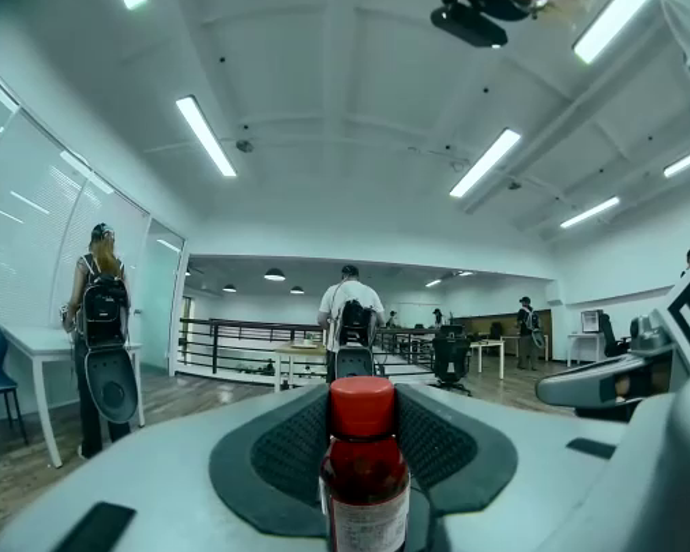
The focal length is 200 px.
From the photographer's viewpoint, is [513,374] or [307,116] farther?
[513,374]

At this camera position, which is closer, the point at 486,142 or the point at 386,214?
the point at 486,142

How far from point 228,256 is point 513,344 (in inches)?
292.19

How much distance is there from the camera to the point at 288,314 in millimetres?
5105

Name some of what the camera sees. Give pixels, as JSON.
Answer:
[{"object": "bottle", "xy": [366, 480]}]

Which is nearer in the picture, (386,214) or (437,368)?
(437,368)

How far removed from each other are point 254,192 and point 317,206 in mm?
1205

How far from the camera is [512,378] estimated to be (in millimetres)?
2940

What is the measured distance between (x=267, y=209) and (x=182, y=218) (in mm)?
1463

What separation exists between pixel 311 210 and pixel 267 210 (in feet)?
2.52

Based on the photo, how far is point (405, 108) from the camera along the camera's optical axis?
2.17 meters

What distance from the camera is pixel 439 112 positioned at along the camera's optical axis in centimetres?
211.7

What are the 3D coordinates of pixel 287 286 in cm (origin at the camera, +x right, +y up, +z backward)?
(-150.7, -27.6, -524.5)

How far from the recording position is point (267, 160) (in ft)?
10.13

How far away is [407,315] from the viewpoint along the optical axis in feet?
16.08

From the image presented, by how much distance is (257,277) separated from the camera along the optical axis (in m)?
5.24

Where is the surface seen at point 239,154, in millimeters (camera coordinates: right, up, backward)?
(-1662, 1907, -2804)

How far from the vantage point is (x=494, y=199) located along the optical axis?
3.32m
